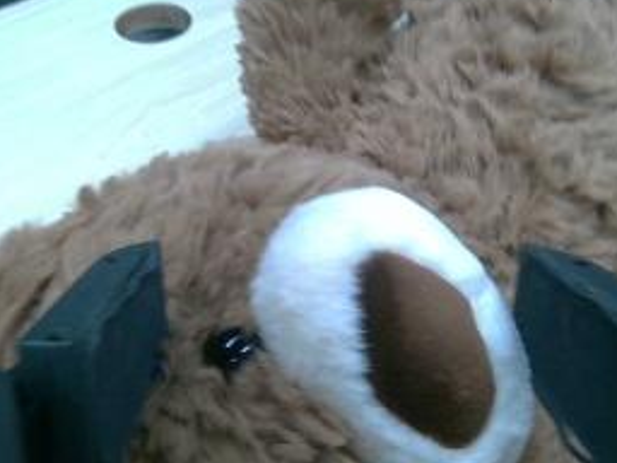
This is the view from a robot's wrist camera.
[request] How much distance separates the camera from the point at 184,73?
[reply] 29.9 centimeters
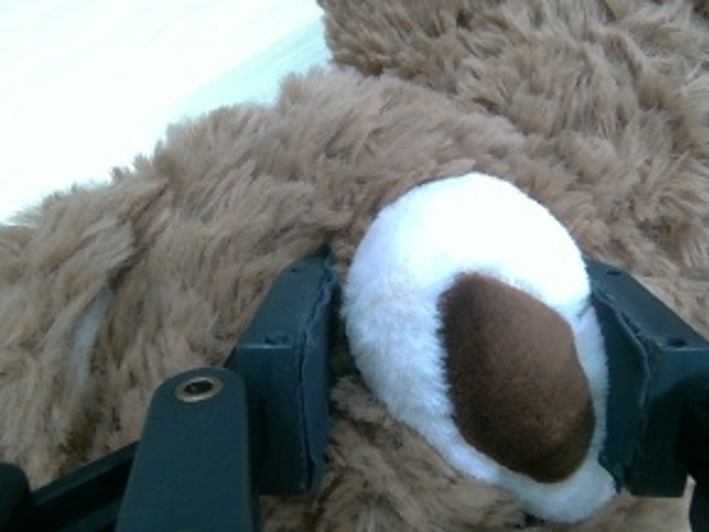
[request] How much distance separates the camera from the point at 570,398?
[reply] 8.5 centimeters
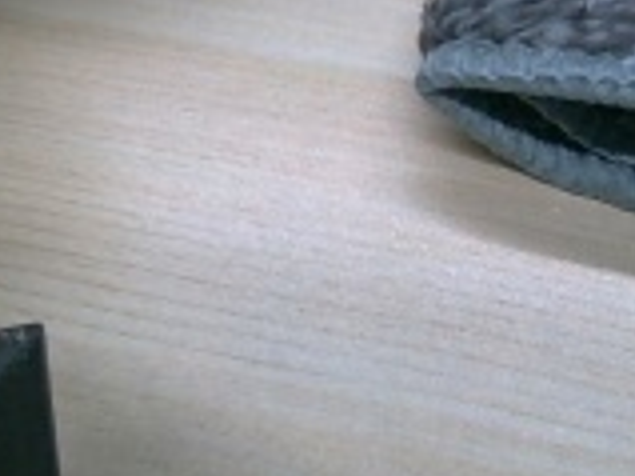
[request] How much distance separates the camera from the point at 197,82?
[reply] 13.7 centimeters
